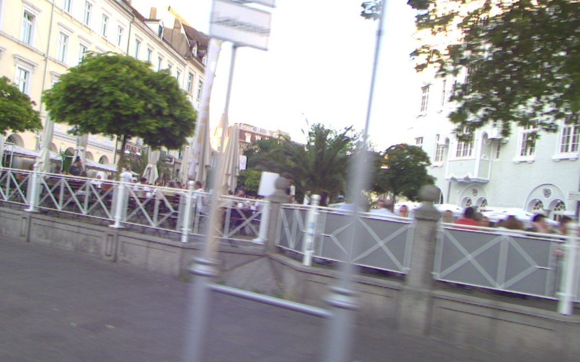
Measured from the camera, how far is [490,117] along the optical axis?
438 inches

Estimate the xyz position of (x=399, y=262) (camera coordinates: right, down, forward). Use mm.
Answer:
(1416, 1044, 6707)

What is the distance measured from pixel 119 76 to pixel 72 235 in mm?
3078

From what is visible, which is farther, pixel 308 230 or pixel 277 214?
pixel 277 214

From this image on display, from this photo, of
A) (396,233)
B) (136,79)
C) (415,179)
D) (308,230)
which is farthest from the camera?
(415,179)

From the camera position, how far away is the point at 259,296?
7.43 meters

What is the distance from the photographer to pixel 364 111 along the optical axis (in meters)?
2.43

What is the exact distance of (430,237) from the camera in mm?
6462

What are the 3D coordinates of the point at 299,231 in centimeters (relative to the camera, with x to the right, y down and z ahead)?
(13, 76, 773)

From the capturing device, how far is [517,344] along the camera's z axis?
19.6 ft

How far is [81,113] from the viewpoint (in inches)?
377

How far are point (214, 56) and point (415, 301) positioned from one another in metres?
4.64

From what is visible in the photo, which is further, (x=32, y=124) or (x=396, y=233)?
(x=32, y=124)

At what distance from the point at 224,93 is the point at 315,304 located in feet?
15.6

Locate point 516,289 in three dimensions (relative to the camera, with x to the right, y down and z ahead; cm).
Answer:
(263, 124, 613)

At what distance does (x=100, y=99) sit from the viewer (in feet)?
30.3

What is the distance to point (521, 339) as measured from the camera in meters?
5.95

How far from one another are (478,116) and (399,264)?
5003 millimetres

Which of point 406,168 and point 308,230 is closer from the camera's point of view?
point 308,230

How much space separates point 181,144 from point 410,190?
309 inches

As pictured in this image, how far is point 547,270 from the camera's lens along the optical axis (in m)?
6.02

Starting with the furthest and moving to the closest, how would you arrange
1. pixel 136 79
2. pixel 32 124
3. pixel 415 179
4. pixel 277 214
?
pixel 415 179
pixel 32 124
pixel 136 79
pixel 277 214

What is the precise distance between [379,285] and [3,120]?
10.1 meters
